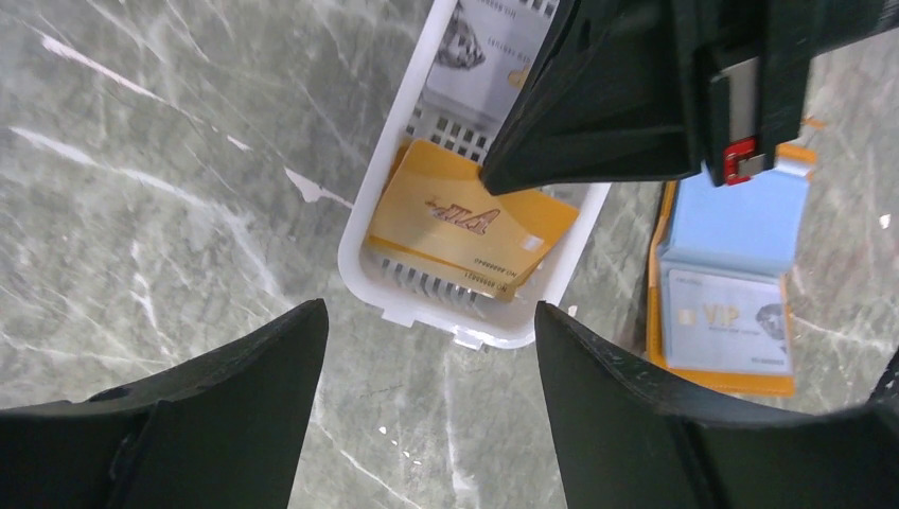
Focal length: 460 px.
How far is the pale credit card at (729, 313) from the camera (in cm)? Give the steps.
Real size ~ 5.7 cm
Opposite edges: (726, 372), (732, 278)
Apparent size = sqrt((732 - 726)**2 + (372 - 278)**2) = 94 px
Distance = focal length * real size / apparent size = 460 * 5.7 / 94 = 27.9 cm
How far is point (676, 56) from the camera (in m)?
0.12
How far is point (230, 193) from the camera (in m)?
0.22
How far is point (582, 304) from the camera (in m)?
0.27
